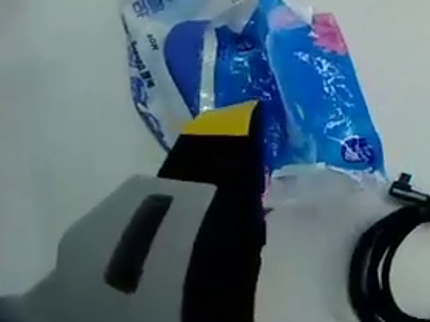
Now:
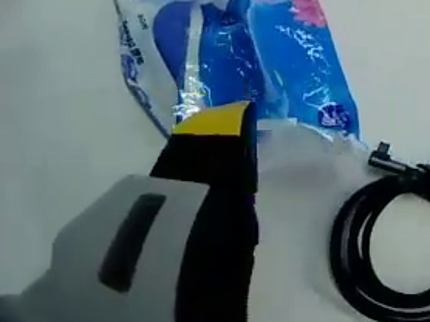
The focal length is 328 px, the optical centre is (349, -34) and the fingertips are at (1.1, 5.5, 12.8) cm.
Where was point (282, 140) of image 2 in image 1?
[308, 183]
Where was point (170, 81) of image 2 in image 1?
[184, 109]
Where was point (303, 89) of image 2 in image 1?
[325, 120]
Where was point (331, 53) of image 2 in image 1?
[353, 82]
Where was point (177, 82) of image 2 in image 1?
[191, 111]
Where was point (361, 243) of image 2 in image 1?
[381, 273]
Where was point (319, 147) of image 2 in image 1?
[344, 187]
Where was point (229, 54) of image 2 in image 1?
[247, 84]
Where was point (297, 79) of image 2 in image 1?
[318, 111]
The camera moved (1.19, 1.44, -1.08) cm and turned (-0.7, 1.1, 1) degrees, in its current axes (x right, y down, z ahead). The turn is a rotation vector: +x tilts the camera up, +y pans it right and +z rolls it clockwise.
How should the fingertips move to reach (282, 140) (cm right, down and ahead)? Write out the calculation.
In image 1: (308, 183)
Lens distortion: too large to triangulate
Depth by eye ≈ 13.6 cm
Right of the camera ≈ -3.1 cm
Down from the camera ≈ 8.2 cm
From the fingertips = (right, down, depth) - fingertips = (-3.1, 8.2, 13.6) - (1.1, 5.5, 12.8) = (-4.2, 2.7, 0.8) cm
Would closing now pinch that exact spot? no
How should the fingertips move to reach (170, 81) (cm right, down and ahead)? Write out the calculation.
In image 1: (184, 109)
Lens distortion: too large to triangulate
Depth by eye ≈ 19.9 cm
Right of the camera ≈ -12.8 cm
Down from the camera ≈ 8.2 cm
From the fingertips = (right, down, depth) - fingertips = (-12.8, 8.2, 19.9) - (1.1, 5.5, 12.8) = (-13.9, 2.7, 7.1) cm
Would closing now pinch that exact spot? no
